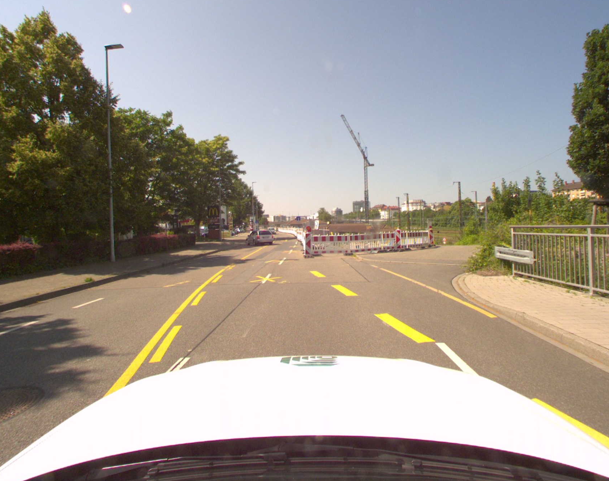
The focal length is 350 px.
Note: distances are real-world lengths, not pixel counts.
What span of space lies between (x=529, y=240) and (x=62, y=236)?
1736 centimetres

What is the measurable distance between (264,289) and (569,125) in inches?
344

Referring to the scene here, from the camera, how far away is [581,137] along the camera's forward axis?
8.56 meters

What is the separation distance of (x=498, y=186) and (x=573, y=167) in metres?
22.8

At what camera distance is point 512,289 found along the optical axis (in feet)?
24.3

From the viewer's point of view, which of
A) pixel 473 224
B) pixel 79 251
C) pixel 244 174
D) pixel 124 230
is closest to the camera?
pixel 79 251

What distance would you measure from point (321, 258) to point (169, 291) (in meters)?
8.96

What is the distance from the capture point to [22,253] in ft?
38.2

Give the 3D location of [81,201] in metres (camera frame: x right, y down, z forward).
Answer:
(-9.01, -1.55, 14.02)

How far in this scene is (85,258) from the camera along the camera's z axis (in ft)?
49.1

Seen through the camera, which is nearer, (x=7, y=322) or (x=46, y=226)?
(x=7, y=322)

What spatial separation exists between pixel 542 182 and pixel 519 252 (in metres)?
14.9

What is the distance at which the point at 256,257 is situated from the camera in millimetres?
18640

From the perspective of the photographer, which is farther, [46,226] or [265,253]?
[265,253]

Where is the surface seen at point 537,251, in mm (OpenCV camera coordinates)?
(5425, 243, 8170)

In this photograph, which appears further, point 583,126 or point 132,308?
point 583,126

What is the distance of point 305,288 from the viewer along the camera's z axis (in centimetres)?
844

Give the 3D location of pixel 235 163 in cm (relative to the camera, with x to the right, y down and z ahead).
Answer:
(-987, -1087, 4960)

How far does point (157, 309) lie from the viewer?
22.1 ft

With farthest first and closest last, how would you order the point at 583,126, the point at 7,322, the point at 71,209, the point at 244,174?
1. the point at 244,174
2. the point at 71,209
3. the point at 583,126
4. the point at 7,322

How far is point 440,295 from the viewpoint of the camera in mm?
7201

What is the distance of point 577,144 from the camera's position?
865 centimetres

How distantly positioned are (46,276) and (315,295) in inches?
386
